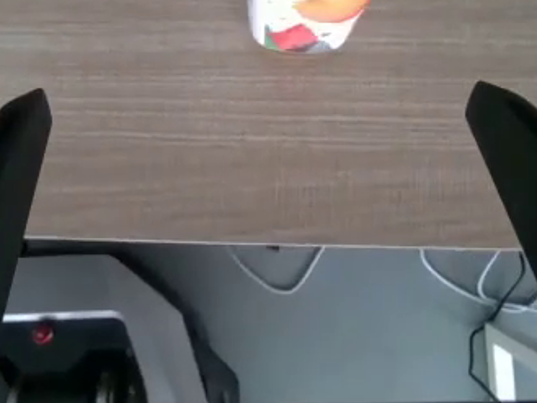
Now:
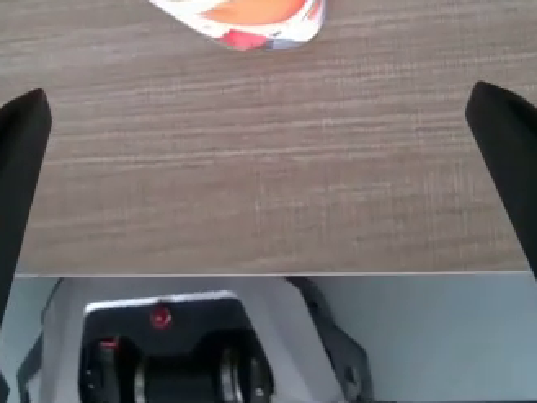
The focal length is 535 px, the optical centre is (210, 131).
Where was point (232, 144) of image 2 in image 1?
[259, 130]
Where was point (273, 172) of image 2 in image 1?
[293, 156]
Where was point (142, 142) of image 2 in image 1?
[179, 122]
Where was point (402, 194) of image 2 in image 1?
[398, 182]
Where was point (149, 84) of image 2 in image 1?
[189, 72]
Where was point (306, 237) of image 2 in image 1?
[317, 213]
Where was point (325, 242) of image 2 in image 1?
[333, 218]
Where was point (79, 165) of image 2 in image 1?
[116, 138]
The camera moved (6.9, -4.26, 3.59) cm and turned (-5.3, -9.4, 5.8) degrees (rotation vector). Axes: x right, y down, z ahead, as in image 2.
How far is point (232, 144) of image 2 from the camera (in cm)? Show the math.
Match in image 1: (259, 130)
Lens distortion: small
With the camera's turn undone = (259, 130) rotated by (5.3, 9.4, -5.8) degrees = (347, 70)
Disparity in x = 347 - 232 = 115 px
Pixels from centre = 347 - 210 = 137 px
Depth = (focal length * move right - pixels from centre * move ahead) / disparity = (535 * 6.9 - 137 * 3.59) / 115 = (3691.5 - 491.83) / 115 = 3199.67 / 115 = 27.8 cm
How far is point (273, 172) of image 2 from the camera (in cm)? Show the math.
Match in image 1: (293, 156)
Lens distortion: small
With the camera's turn undone = (293, 156) rotated by (5.3, 9.4, -5.8) degrees = (386, 93)
Disparity in x = 386 - 273 = 113 px
Pixels from centre = 386 - 210 = 176 px
Depth = (focal length * move right - pixels from centre * move ahead) / disparity = (535 * 6.9 - 176 * 3.59) / 113 = (3691.5 - 631.84) / 113 = 3059.66 / 113 = 27.1 cm
